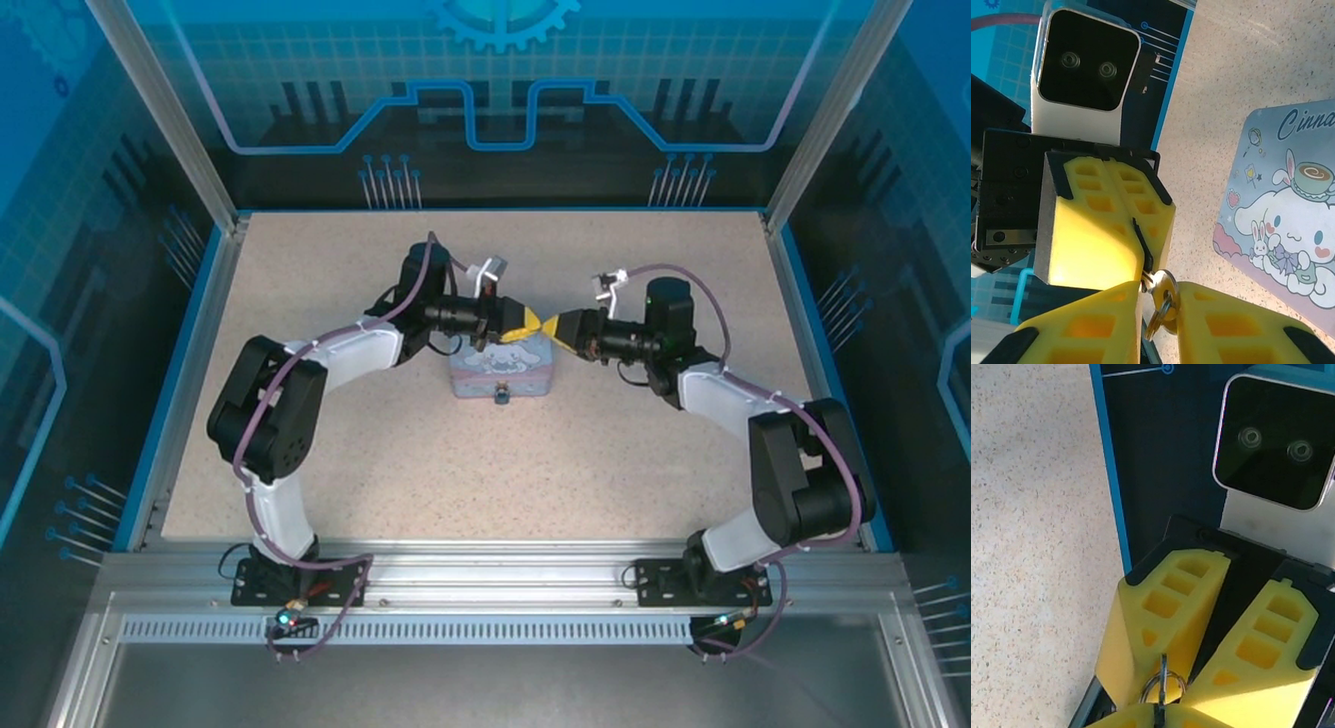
Input: am i right that the point at (1222, 550) is further from camera than the point at (1107, 429)
Write 1 for yes and 0 for no.
Output: 0
Input: Check the photo: how much farther is the point at (989, 389) than the point at (1315, 657)? (in inches)
Output: 9.2 in farther.
Input: Of the point at (1119, 631) and the point at (1102, 370), which has the smaller depth?
Output: Pretty sure it's the point at (1119, 631).
Input: Length of the straight line joining the point at (989, 389) and the point at (1093, 439)? (in inches)
Output: It comes to 8.6 in.
Input: Give me the range from the camera to the point at (1093, 439). (in inches)
Output: 21.8 in, roughly.
